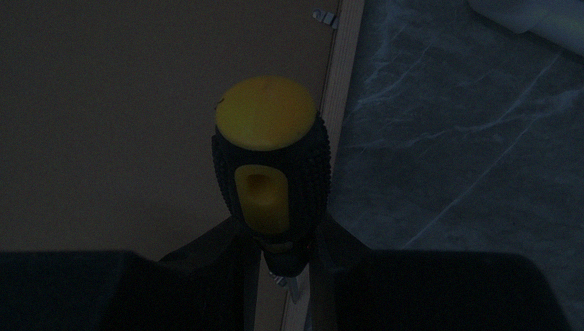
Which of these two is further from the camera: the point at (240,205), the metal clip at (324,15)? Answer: The metal clip at (324,15).
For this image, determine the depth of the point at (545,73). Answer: Approx. 8.6 in.
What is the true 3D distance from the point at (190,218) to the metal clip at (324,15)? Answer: Approx. 7.1 in.
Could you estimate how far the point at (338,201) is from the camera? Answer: Approx. 9.3 in.
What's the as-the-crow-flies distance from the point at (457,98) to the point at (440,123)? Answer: Approx. 0.9 in.
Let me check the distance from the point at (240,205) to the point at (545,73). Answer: Approx. 10.0 in.
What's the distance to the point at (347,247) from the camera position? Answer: Approx. 3.4 in.
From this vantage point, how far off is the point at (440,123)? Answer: Approx. 8.8 in.
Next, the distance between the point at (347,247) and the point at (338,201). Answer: Approx. 5.9 in.
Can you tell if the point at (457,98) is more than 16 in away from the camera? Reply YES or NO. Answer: NO.
